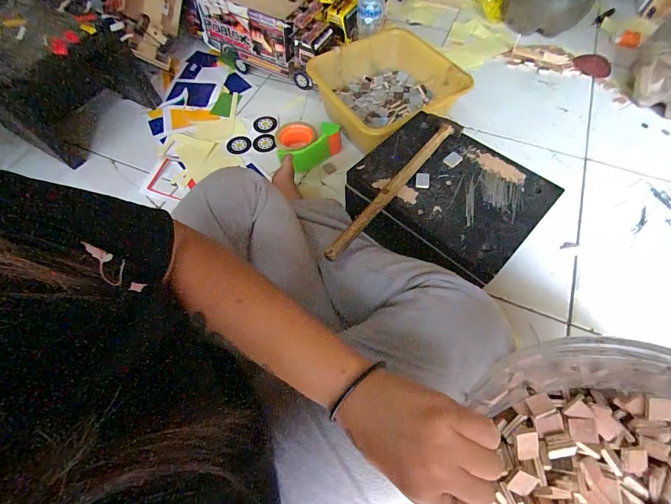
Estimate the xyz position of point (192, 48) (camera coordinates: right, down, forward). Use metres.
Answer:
(-0.403, -0.571, 0.906)

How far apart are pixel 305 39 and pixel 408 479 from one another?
82.1 cm

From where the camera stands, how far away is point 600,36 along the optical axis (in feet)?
3.034

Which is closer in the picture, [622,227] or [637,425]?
[637,425]

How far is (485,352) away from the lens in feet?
0.985

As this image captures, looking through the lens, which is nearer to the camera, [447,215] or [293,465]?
[293,465]

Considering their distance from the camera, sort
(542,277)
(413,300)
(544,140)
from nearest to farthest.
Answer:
(413,300) → (542,277) → (544,140)

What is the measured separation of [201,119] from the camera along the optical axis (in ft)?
2.609

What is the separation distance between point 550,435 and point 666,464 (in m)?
0.125

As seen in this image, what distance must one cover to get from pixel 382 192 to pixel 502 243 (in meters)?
0.189

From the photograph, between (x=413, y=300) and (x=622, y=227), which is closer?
(x=413, y=300)

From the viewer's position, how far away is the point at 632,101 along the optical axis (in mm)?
786

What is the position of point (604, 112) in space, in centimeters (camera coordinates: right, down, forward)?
(65.4, -33.9, 78.5)

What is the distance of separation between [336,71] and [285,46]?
0.123 meters

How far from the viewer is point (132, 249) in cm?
26.8

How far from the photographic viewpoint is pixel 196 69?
88.8cm

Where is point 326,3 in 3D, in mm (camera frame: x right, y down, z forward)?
(-22, -584, 759)

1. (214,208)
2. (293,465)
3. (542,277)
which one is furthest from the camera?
(542,277)

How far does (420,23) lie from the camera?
967mm

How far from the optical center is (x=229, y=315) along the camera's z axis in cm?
26.9

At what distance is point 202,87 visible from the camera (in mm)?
863

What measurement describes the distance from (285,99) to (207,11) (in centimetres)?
24.8

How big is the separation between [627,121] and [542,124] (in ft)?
0.684
